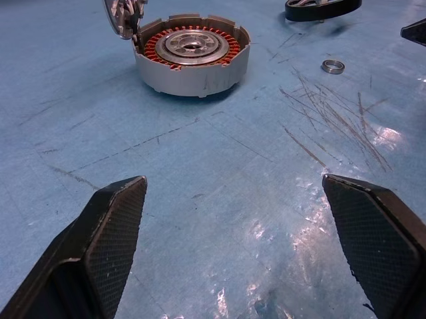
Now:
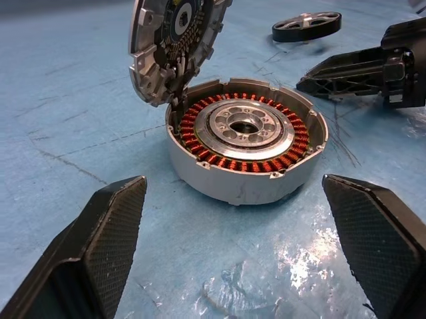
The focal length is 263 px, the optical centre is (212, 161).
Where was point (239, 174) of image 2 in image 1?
moved
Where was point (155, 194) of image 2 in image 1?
[176, 213]
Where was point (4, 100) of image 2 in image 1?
[5, 105]
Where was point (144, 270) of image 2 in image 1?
[172, 302]
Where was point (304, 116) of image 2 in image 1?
moved
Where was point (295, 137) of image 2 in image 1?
moved
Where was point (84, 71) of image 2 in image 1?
[86, 66]
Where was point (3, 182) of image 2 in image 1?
[15, 204]
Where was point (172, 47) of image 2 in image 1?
moved
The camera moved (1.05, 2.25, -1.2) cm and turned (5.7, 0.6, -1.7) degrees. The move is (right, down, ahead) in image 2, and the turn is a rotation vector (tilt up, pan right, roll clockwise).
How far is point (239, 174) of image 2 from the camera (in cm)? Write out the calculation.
Same point in image 1: it moved, so can't triangulate
Depth by eye ~ 12.2 cm
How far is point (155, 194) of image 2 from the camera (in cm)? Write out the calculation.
Same point in image 1: (176, 213)
Lens distortion: small
Corrected for the turn = (176, 213) rotated by (-5.7, -0.6, 1.7) degrees = (170, 240)
Parallax in y = 240 - 194 = 46 px
Pixels from centre = 240 - 161 = 79 px
Depth = (focal length * move down - pixels from centre * move ahead) / parallax = (263 * 2.25 - 79 * (-1.2)) / 46 = (591.75 - (-94.8)) / 46 = 686.55 / 46 = 14.9 cm
